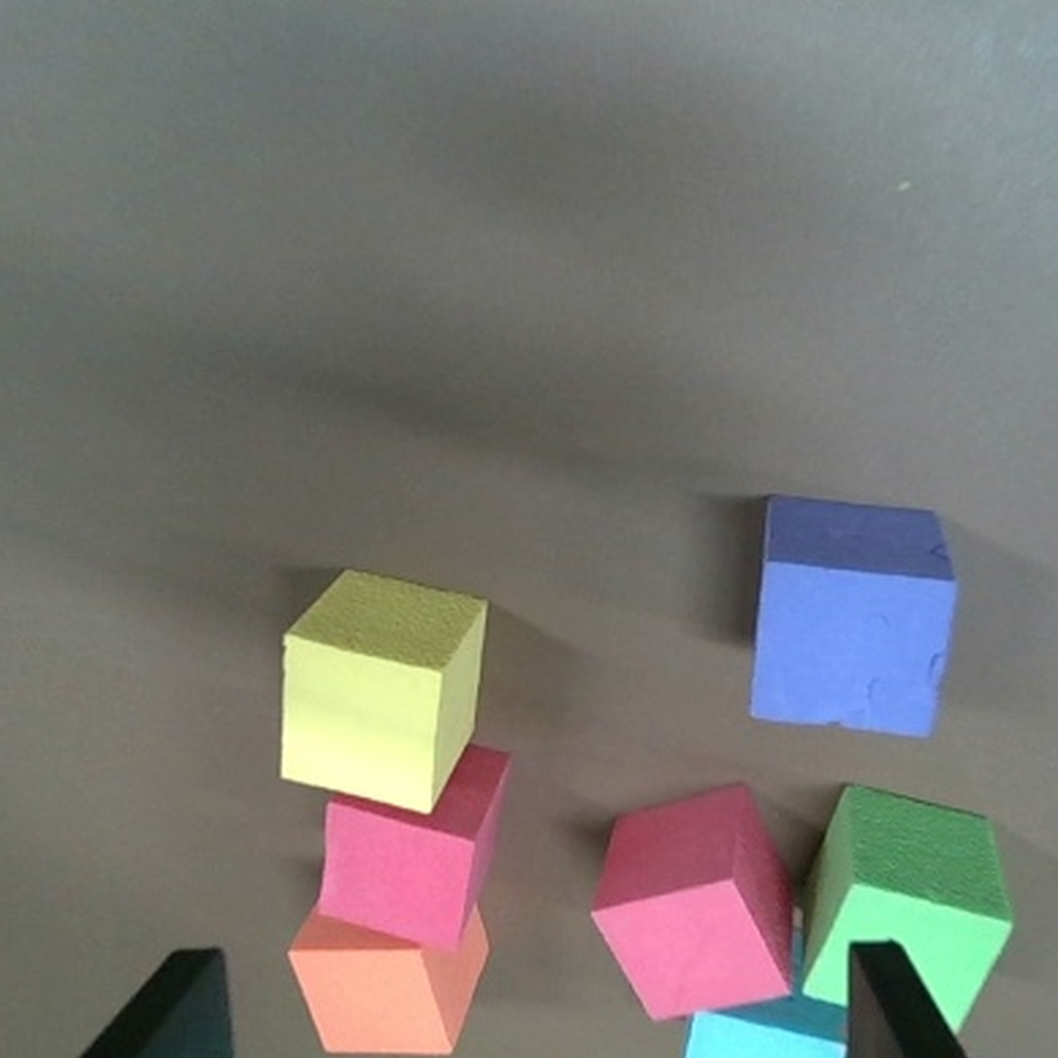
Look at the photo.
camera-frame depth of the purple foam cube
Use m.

About 0.329 m.

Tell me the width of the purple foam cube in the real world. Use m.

About 0.060 m.

